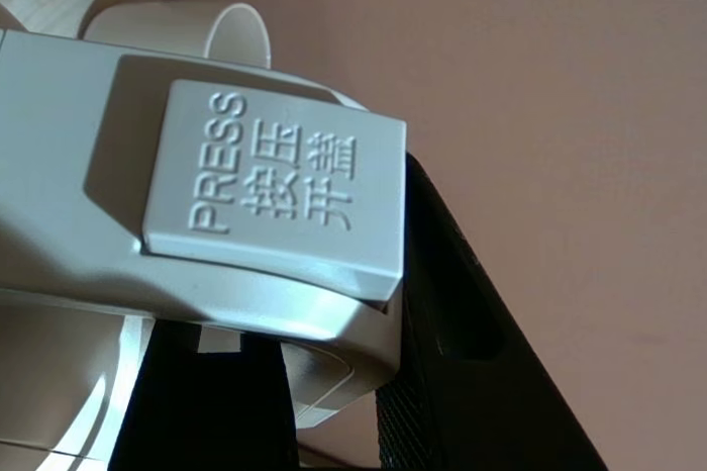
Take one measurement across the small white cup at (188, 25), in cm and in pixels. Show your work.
True span ≈ 10.3 cm
Opposite edges: (102, 12), (267, 38)
Span in pixels = √((267 - 102)² + (38 - 12)²) = 167 px
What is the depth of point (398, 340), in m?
0.09
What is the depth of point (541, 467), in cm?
6.8
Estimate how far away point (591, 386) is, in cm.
53.2
